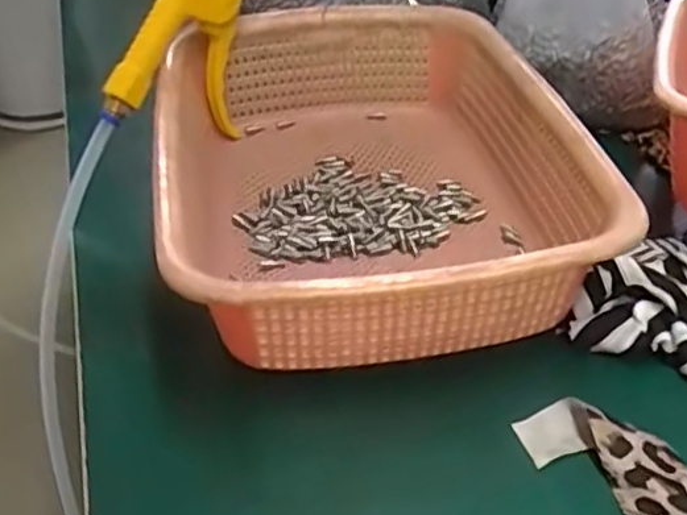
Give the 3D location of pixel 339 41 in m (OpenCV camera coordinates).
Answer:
(-0.003, -0.150, 0.523)

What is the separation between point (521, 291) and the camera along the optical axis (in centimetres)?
32.5

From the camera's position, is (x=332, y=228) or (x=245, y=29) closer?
(x=332, y=228)

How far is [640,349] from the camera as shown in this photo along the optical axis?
354 millimetres

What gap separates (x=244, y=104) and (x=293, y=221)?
0.131m

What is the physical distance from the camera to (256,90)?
1.726 feet

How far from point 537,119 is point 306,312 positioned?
0.189m

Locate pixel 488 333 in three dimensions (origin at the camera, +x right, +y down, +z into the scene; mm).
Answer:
(67, 35, 342)

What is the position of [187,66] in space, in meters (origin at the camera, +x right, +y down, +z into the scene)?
(-0.100, -0.123, 0.487)

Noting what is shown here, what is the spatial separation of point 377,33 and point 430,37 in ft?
0.120

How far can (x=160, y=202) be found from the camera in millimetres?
330

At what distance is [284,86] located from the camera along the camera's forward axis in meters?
0.533

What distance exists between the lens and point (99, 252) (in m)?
0.450

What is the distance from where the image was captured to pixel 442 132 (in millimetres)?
529

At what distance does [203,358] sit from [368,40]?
0.255 m

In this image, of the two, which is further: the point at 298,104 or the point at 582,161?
the point at 298,104

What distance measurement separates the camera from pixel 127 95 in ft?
1.473

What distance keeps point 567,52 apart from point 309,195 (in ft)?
0.642

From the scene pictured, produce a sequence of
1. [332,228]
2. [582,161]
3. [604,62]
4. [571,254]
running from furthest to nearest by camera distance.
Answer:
[604,62], [332,228], [582,161], [571,254]

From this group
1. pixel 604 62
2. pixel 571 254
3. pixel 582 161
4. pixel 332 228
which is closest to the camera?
pixel 571 254

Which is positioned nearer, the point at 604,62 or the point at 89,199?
the point at 89,199

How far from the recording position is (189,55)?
0.490 meters

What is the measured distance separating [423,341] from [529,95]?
6.75 inches
